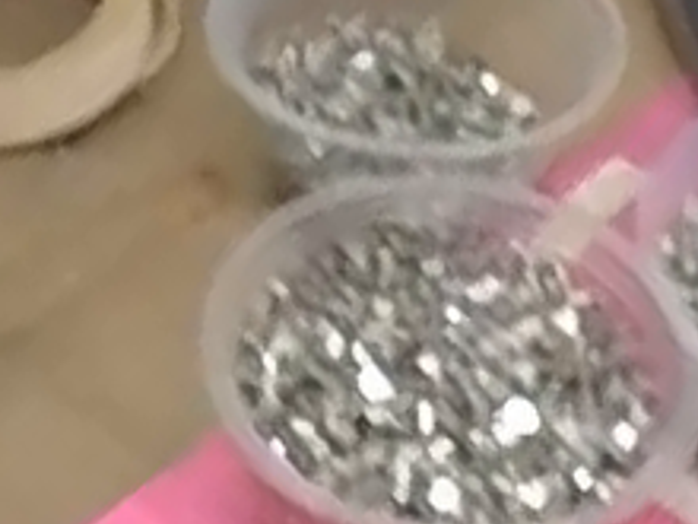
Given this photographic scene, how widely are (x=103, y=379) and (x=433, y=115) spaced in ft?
0.412

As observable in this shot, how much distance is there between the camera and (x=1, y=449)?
50.0 centimetres

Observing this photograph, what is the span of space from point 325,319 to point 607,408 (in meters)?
0.070

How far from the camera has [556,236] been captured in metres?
0.550

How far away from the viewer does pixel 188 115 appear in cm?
59.4

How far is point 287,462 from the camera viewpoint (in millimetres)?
427

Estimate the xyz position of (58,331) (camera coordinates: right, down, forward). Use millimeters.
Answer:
(-82, 20, 532)

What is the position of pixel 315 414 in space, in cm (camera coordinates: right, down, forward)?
(-0.8, 3.5, 43.3)

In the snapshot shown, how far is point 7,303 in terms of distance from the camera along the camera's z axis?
53.9 centimetres

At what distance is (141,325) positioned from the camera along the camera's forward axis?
0.533 m

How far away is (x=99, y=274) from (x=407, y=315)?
12.8 centimetres

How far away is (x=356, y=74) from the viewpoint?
0.567 metres

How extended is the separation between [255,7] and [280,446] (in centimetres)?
16.8

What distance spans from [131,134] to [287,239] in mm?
139

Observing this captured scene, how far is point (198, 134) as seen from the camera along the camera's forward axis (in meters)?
0.585

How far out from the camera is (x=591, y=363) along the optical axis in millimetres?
456

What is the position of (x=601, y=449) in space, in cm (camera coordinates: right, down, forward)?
(5.9, 4.3, 43.9)
